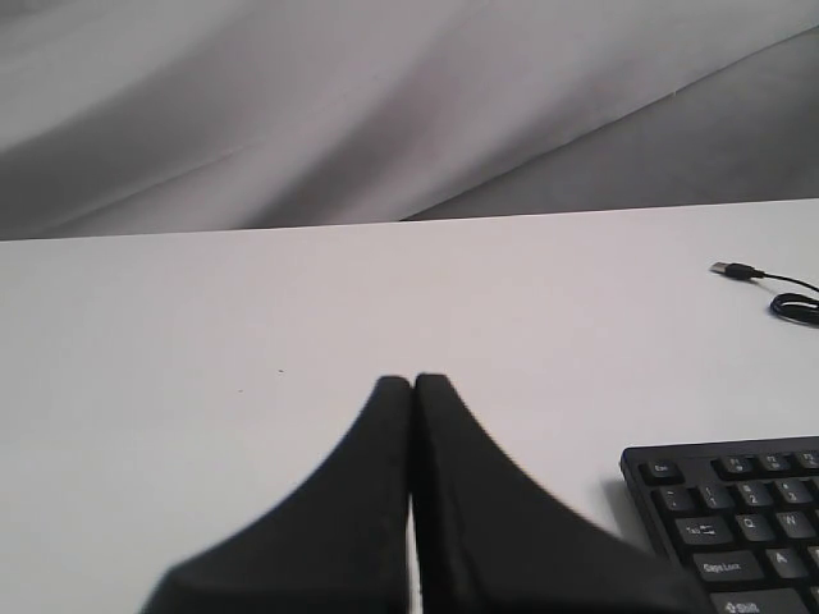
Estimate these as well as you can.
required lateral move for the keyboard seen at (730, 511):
right
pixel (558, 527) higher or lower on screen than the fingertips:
lower
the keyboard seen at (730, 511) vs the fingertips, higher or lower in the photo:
lower
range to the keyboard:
299 millimeters
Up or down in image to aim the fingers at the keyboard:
down
